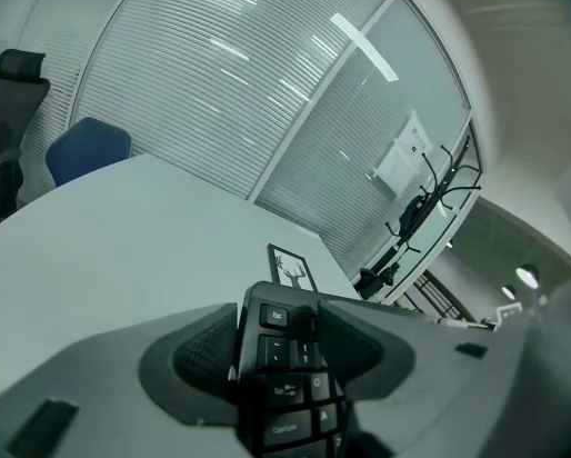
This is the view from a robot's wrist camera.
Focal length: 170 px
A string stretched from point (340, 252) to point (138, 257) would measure 117 centimeters.
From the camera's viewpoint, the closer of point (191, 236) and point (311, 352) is point (311, 352).
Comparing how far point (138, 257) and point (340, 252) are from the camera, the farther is point (340, 252).
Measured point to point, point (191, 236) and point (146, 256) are 13 centimeters apart.
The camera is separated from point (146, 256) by 25 centimeters.
